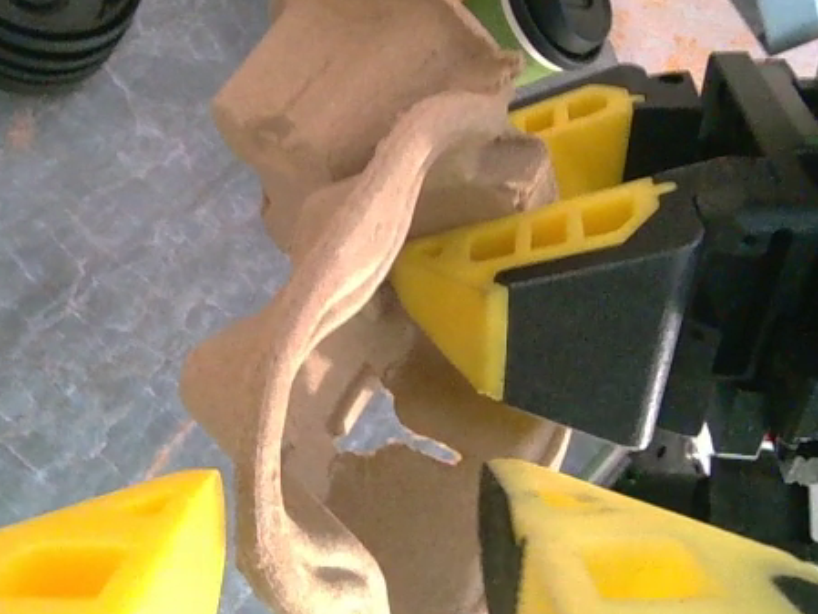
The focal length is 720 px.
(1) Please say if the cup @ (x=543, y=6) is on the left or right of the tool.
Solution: right
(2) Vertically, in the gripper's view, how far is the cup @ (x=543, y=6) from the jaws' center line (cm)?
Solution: up by 0.8 centimetres
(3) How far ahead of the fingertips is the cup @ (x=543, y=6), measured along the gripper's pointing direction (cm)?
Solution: 38.4 centimetres
